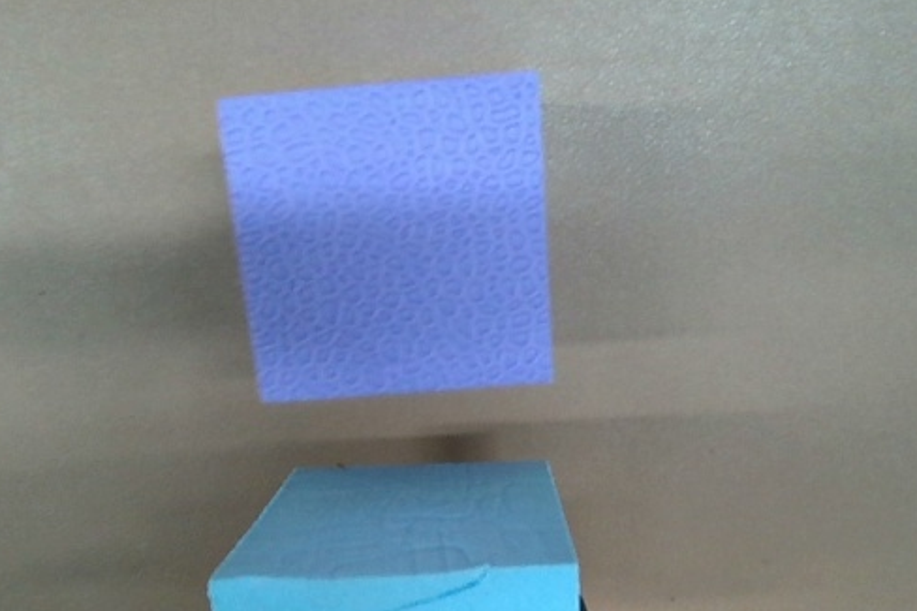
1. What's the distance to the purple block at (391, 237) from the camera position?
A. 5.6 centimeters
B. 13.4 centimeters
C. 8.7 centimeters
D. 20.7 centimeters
B
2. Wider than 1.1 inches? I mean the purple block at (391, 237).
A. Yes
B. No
A
